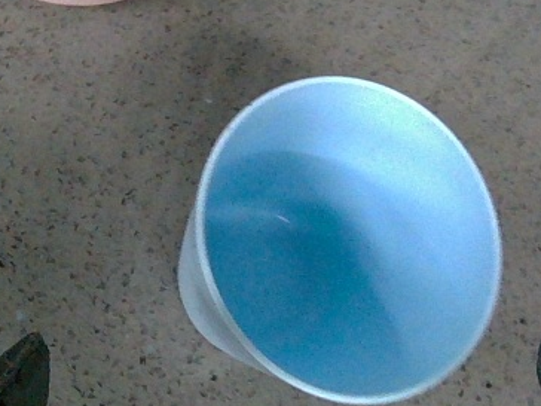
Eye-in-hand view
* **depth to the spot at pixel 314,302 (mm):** 211
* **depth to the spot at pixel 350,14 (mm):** 258
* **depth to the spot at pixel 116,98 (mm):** 212
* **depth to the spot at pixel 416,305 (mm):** 161
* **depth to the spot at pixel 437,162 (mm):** 156
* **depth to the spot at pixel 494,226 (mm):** 148
